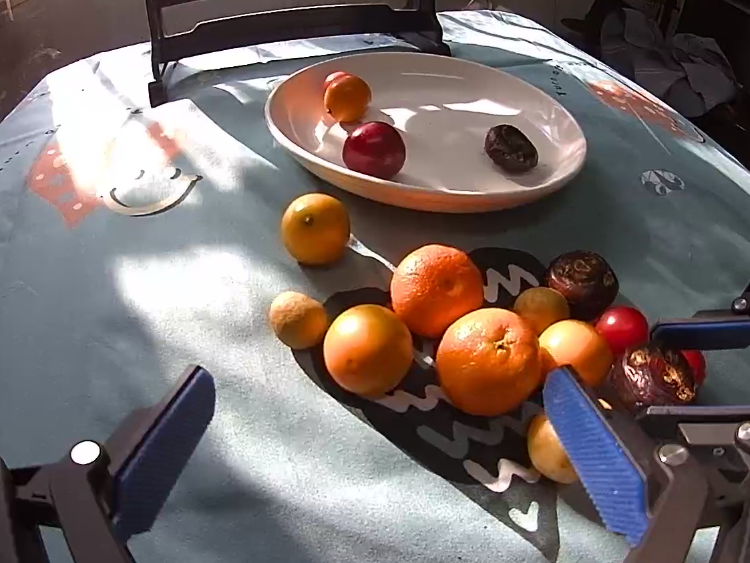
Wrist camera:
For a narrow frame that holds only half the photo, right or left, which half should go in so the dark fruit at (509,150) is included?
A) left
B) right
B
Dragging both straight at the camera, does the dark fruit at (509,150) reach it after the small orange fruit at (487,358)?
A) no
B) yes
B
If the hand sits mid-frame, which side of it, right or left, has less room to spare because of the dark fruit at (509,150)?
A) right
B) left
A
